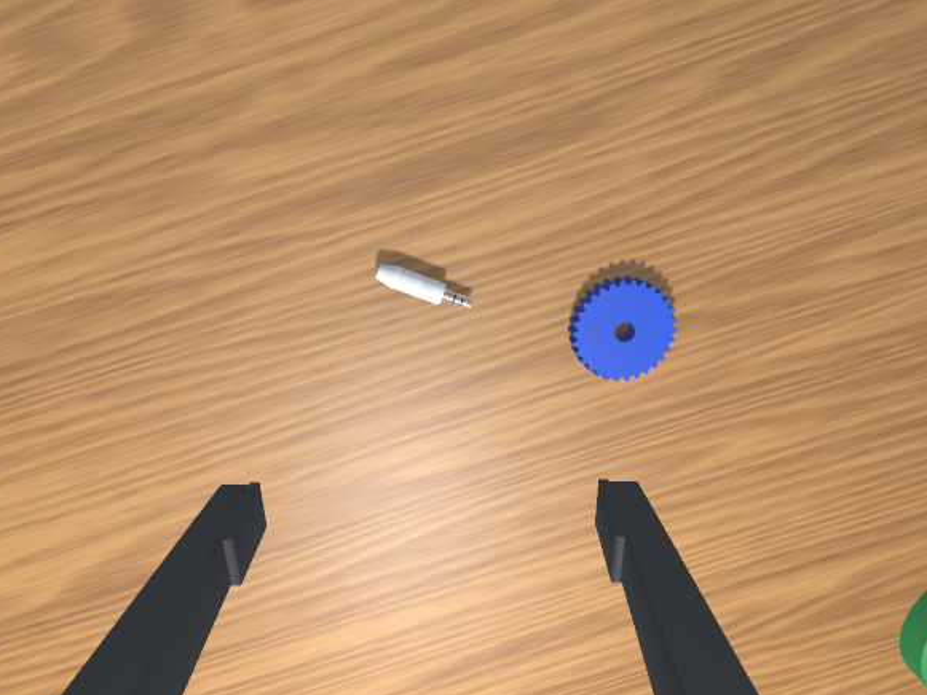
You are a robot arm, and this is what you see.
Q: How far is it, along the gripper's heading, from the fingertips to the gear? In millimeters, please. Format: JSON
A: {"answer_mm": 148}
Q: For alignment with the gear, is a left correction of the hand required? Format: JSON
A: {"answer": false}
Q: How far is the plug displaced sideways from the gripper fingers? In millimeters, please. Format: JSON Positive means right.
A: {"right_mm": -13}
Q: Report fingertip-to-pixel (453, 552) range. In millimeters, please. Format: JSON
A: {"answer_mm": 200}
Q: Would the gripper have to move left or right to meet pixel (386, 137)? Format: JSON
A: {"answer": "left"}
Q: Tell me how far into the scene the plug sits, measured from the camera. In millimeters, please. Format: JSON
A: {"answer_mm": 273}
